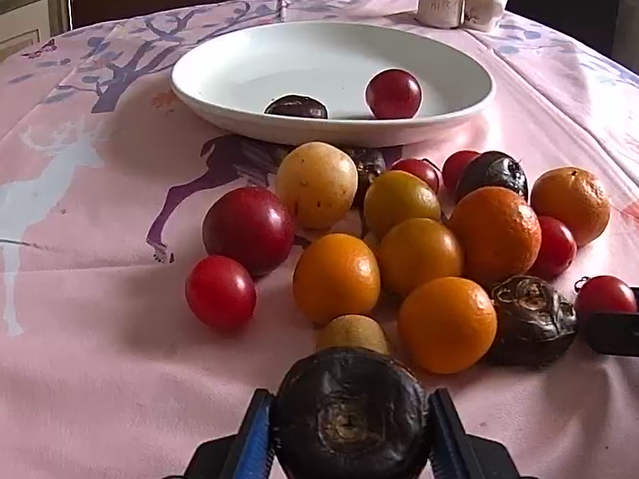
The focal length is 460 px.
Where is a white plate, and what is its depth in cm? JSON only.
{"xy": [236, 73], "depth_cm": 37.0}
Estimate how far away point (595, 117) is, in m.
0.380
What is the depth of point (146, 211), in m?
0.247
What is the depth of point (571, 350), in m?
0.184
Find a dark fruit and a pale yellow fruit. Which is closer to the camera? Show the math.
Dark fruit: at (350, 406), depth ≈ 11.0 cm
Pale yellow fruit: at (316, 175), depth ≈ 21.8 cm
Comparison: 11.0 < 21.8
Closer: dark fruit
